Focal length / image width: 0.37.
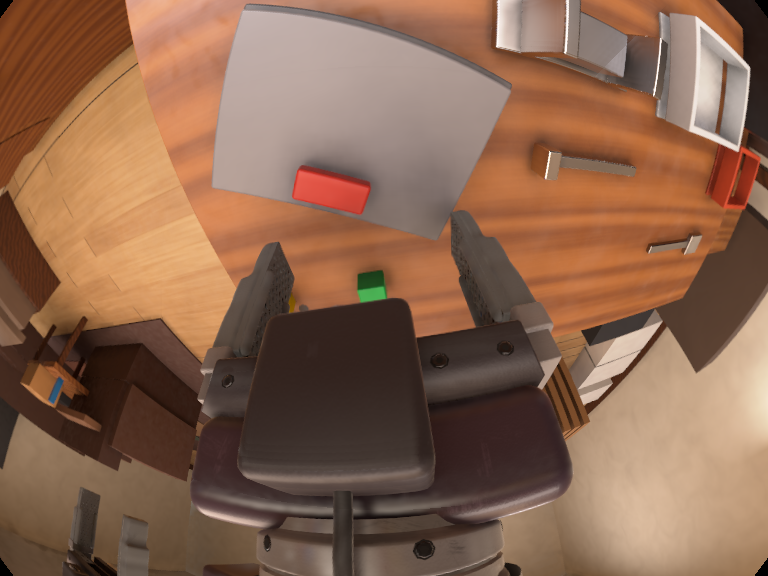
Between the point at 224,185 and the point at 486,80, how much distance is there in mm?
160

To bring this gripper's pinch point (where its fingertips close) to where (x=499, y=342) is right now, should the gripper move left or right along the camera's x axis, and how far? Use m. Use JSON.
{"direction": "right", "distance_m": 0.040}

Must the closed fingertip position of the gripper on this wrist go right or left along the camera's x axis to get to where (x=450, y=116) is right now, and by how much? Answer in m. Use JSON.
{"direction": "right", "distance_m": 0.045}

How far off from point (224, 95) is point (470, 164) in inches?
5.63

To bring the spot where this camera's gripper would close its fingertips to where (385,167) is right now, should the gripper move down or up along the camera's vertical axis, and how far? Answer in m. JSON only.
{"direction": "up", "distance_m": 0.043}

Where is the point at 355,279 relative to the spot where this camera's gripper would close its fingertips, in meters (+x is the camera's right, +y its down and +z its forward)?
(-0.019, 0.015, 0.129)

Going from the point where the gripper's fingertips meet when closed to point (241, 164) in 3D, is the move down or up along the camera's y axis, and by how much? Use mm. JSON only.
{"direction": "up", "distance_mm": 47}

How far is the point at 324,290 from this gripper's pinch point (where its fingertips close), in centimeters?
14.8

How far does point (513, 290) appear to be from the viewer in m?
0.094

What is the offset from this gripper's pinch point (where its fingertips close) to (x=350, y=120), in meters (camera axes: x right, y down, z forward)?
(-0.008, -0.063, -0.028)

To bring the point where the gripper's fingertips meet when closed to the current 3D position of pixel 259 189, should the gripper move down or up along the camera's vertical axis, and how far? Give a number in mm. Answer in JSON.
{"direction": "up", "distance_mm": 34}

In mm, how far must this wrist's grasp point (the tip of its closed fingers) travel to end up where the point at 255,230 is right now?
138

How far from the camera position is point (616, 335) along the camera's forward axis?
1.155 m

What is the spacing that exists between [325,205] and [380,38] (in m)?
0.094

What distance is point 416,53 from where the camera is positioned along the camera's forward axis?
4.14 inches

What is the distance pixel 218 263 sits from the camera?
1159 mm

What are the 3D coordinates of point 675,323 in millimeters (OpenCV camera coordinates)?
(1759, 214, 1045)

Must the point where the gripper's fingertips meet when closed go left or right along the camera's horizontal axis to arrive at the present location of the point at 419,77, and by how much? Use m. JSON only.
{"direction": "right", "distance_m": 0.027}

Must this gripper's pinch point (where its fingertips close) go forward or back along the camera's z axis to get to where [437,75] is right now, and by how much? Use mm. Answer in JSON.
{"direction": "back", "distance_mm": 43}

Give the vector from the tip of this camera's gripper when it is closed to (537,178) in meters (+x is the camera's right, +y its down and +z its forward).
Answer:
(0.148, -0.075, 0.060)
